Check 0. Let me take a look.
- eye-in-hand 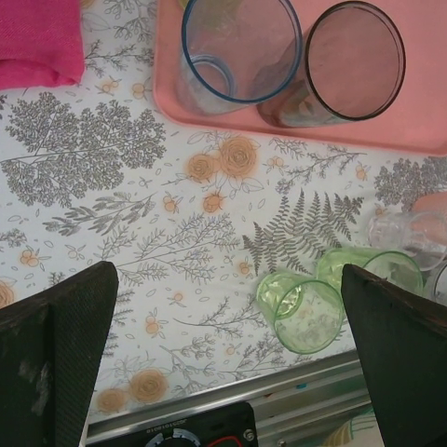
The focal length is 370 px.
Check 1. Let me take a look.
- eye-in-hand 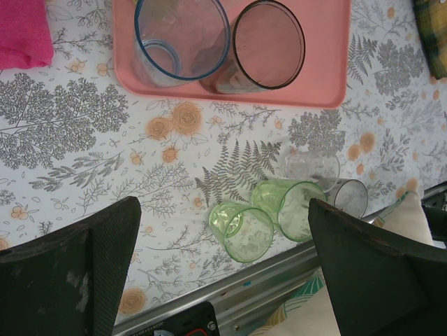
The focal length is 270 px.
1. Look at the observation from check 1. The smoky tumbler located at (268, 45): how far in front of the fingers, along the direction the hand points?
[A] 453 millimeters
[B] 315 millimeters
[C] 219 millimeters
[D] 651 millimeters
[C]
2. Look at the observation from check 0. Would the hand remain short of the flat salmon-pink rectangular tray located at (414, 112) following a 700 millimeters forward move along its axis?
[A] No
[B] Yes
[A]
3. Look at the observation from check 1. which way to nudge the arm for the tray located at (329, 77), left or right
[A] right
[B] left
[A]
